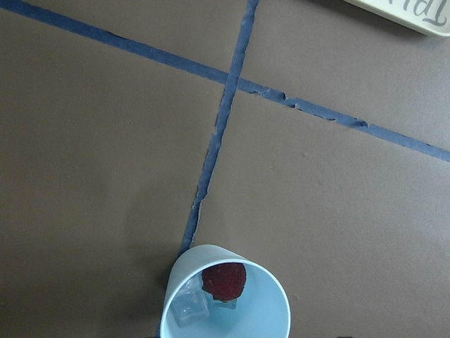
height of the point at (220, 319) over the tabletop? about 0.018 m
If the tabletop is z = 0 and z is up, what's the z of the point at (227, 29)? about 0.000 m
